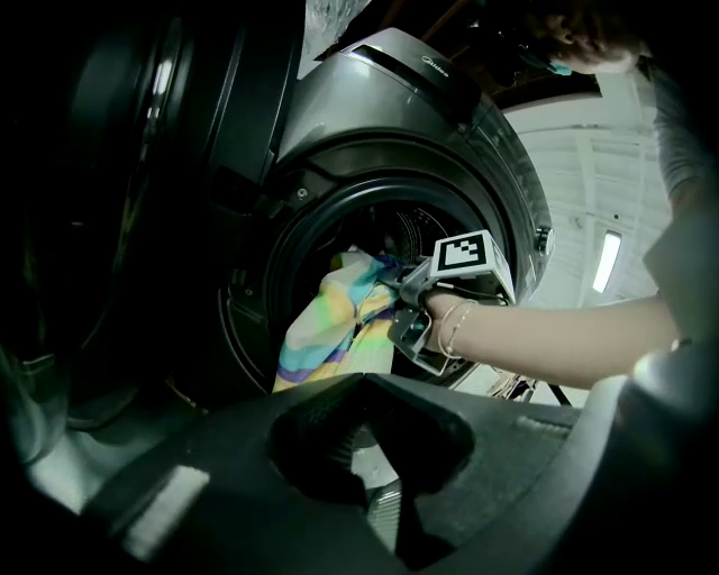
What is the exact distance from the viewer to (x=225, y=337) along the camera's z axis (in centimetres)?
19.0

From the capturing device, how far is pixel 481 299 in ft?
0.509

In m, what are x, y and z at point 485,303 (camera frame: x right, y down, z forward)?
(0.128, 0.015, 0.151)

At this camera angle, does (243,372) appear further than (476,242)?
Yes

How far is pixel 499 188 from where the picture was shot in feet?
0.597

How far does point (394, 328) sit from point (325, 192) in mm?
173

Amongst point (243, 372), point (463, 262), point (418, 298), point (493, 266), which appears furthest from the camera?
point (243, 372)

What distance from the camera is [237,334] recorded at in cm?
20.1

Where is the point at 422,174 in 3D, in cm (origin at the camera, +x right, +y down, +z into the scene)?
(7.4, -13.8, 17.4)

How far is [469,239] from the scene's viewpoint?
0.537 feet

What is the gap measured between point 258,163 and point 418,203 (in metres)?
0.178

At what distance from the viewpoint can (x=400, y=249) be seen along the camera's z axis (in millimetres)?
660

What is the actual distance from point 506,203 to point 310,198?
274mm

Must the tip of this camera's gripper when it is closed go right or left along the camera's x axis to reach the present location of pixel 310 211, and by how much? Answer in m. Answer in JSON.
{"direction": "left", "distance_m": 0.064}

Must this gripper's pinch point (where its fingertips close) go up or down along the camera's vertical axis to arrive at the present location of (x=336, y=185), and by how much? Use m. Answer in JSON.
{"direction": "up", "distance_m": 0.167}

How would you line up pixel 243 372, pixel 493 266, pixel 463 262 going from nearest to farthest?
pixel 493 266 → pixel 463 262 → pixel 243 372

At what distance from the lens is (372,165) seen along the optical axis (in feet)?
0.537

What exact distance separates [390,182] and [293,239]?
0.128 meters

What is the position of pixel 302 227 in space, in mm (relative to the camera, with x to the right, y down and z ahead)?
(-65, -70, 179)

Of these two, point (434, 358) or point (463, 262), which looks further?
point (434, 358)

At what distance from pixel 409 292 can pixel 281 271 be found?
152 millimetres

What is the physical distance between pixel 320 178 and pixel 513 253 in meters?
0.318

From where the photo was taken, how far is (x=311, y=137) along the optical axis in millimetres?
134

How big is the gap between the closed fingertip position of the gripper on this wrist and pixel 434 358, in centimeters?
10.8

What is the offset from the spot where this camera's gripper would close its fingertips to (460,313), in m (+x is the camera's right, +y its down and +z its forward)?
(0.085, -0.030, 0.036)

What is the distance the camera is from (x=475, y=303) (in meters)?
0.145
